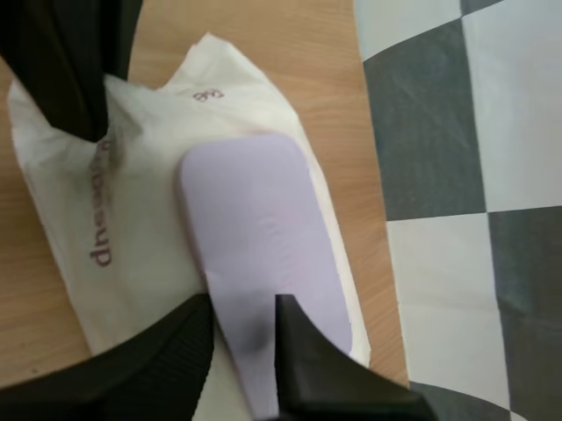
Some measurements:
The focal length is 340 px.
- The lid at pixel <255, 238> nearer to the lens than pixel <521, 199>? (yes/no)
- Yes
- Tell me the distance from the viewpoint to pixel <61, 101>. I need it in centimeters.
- 11.1 centimeters
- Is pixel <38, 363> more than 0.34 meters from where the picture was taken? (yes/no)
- No
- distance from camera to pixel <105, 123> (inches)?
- 5.0 inches
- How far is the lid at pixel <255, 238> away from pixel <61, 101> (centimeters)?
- 7.9 centimeters
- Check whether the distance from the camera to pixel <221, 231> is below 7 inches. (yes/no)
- Yes
